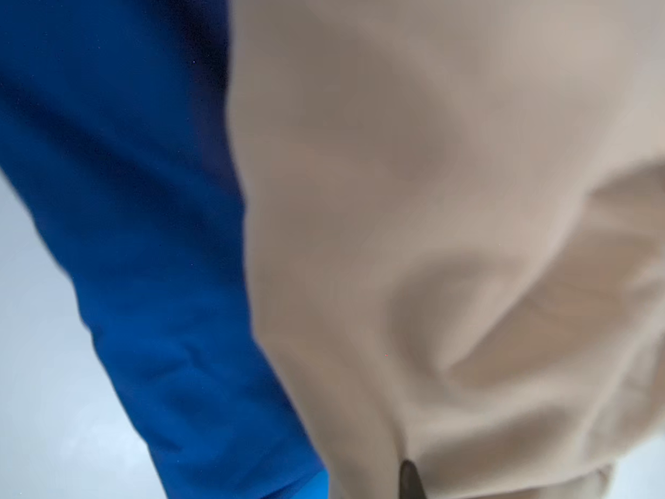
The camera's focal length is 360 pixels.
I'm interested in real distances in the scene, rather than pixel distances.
**Question:** Estimate the distance that separates the point at column 38, row 331 and the point at column 96, row 465. Roughly is fine. Spell it out.
**Answer:** Fifty-six millimetres.

**Question:** Estimate the distance that separates the point at column 196, row 396 and the point at column 148, row 498. Roughly is fine. Spell it out.
**Answer:** Forty-nine millimetres.

**Question:** Estimate the distance that separates the point at column 73, row 496 and the point at column 127, row 342. Roughly is fine. Spell it out.
**Answer:** Sixty-five millimetres.

**Question:** How far does the point at column 148, row 498 lie from the point of view of this shot? Roughly is fine. Spell it out.
**Answer:** One hundred sixty-seven millimetres.

